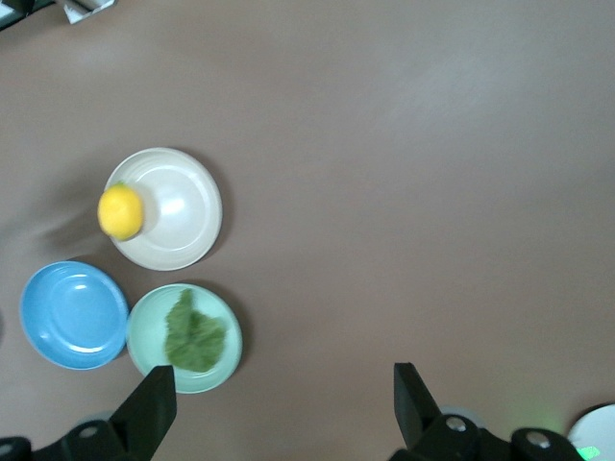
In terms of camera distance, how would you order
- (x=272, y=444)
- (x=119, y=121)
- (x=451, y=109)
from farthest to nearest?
(x=272, y=444)
(x=119, y=121)
(x=451, y=109)

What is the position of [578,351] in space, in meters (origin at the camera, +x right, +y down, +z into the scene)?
(0.434, 0.192, 0.594)

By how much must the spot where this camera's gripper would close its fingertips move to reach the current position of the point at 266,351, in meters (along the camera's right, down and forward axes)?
(-0.064, 0.148, 0.478)

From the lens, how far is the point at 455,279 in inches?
23.42

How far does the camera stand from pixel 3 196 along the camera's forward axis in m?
0.640

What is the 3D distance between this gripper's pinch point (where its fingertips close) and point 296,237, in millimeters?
446

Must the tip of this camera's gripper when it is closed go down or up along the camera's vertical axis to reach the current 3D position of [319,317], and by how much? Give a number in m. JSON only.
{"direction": "down", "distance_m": 0.084}

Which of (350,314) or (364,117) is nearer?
(364,117)

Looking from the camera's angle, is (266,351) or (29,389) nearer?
(266,351)

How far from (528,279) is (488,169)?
0.187m

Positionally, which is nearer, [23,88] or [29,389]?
[23,88]

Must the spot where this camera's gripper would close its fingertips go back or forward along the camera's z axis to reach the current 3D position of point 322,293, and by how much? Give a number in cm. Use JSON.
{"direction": "forward", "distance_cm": 45.4}

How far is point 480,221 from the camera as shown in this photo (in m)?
0.578

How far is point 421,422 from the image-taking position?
112mm

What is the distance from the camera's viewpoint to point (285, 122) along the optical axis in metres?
0.580

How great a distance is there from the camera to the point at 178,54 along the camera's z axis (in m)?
0.577

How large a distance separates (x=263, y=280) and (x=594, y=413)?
1.911ft

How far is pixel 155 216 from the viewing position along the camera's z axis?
61.2 centimetres

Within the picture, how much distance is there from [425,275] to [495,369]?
0.654 ft

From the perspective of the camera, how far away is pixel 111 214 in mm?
559

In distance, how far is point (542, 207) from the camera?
0.567 metres

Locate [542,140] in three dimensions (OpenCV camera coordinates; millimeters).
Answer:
(348, -137, 552)

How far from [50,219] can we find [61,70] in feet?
0.815

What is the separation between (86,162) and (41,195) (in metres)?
0.104

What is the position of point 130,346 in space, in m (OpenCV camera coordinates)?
(-0.302, 0.192, 0.621)

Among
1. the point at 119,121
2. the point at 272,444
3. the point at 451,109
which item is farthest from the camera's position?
the point at 272,444

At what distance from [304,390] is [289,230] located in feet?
0.930
